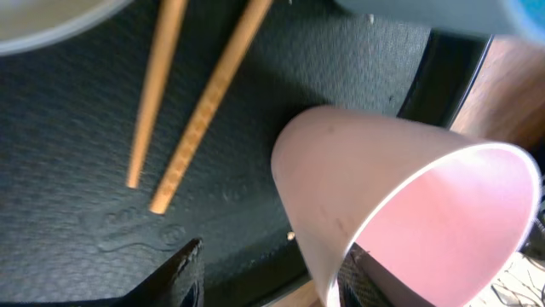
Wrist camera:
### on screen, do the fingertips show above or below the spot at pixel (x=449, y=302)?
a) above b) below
a

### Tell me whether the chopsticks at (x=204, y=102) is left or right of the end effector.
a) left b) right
a

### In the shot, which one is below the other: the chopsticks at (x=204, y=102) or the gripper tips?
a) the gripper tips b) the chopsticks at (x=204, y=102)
a

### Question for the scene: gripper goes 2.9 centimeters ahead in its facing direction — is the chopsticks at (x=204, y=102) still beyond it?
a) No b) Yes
b

